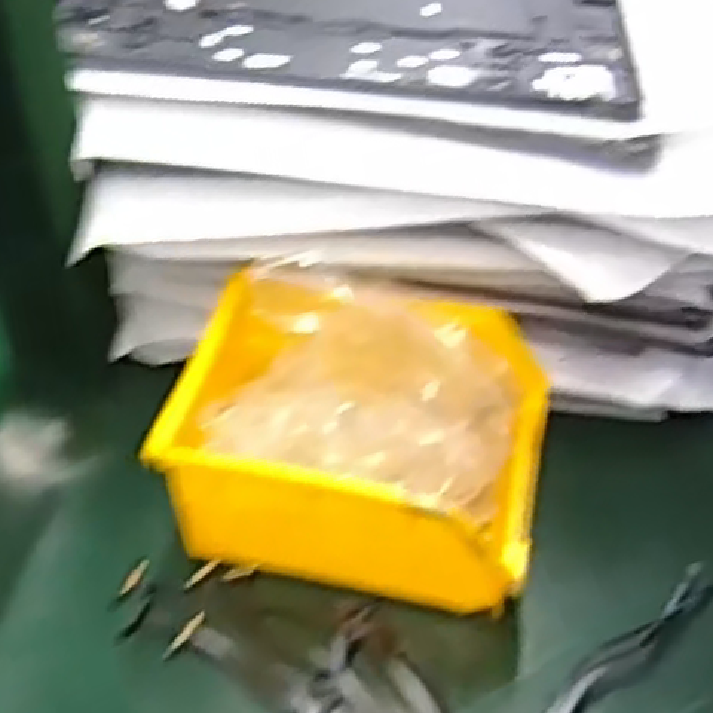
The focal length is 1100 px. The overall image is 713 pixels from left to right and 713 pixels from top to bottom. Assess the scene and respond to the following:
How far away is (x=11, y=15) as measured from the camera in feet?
1.226

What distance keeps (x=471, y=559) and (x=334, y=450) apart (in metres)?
0.082

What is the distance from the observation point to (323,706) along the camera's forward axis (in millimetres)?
407

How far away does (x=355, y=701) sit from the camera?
0.408 metres

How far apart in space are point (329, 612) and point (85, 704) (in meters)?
0.095

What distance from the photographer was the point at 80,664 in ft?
1.380

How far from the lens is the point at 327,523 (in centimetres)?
41.5

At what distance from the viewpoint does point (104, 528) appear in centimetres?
46.1

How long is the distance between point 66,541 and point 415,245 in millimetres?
186

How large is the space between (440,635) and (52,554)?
157 millimetres

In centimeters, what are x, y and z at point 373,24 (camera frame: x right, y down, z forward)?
(0.8, -15.3, 49.1)

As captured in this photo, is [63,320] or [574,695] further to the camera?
[63,320]

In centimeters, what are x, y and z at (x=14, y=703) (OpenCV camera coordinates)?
(-12.3, 12.2, 40.9)

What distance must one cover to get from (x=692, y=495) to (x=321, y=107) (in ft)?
0.765

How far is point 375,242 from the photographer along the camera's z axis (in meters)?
0.447

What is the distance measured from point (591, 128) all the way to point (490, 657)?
20.7 centimetres

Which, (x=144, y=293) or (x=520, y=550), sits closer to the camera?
(x=520, y=550)

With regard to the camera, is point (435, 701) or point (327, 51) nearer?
point (435, 701)

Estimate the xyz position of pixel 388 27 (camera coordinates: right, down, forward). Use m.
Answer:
(0.015, -0.151, 0.489)

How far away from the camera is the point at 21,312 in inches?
18.32

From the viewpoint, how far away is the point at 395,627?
432 millimetres
